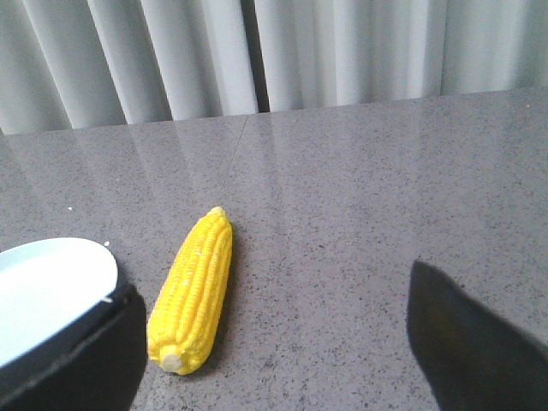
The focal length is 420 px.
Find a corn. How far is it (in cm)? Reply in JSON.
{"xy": [181, 329], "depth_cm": 28.7}
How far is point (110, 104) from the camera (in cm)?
77.1
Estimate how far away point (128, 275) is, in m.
0.409
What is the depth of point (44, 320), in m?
0.369
